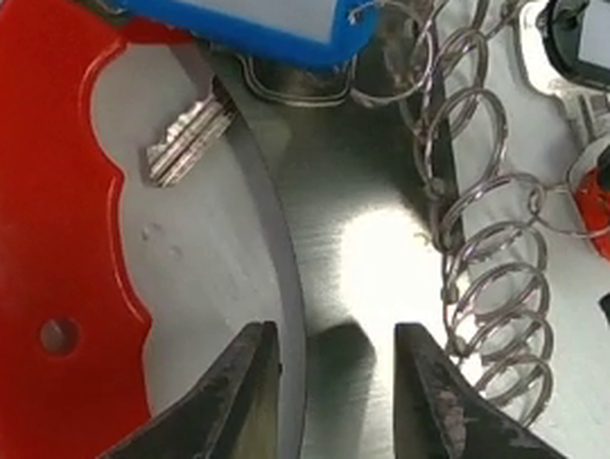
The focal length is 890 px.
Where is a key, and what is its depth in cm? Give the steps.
Pixel: (193, 132)
Edges: (148, 180), (229, 95)
Apparent size = √((229 − 148)² + (180 − 95)²) = 117 px
Physical size ≈ 2.1 cm
Depth = focal length × physical size / apparent size = 890 × 2.1 / 117 = 16.0 cm
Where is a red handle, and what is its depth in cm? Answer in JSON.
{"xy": [57, 324], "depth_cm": 14.3}
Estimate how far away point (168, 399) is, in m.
0.156
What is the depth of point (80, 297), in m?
0.145
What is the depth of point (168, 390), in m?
0.156
